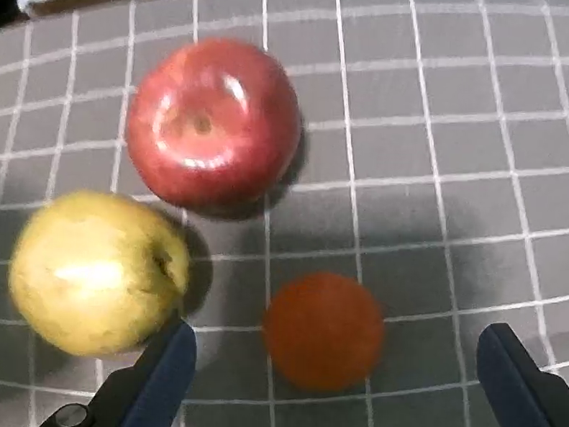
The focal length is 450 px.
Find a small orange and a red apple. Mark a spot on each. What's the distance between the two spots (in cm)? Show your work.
Small orange: at (322, 321), depth ≈ 15.1 cm
Red apple: at (214, 117), depth ≈ 16.0 cm
Difference across the image ≈ 8.4 cm
Depth difference = 16.0 - 15.1 = 0.9 cm
Distance = sqrt(difference across the image^2 + depth difference^2) = sqrt(8.4^2 + 0.9^2) = 8.4 cm
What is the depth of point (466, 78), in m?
0.224
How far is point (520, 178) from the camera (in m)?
0.210
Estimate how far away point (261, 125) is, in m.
0.162
